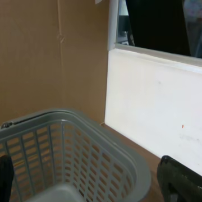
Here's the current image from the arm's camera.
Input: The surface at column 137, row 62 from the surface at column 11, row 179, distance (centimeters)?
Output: 62.9 cm
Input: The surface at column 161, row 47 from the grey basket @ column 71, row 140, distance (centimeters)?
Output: 42.8 cm
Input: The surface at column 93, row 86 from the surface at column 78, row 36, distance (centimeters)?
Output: 21.7 cm
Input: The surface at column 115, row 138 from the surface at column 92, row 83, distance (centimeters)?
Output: 41.4 cm
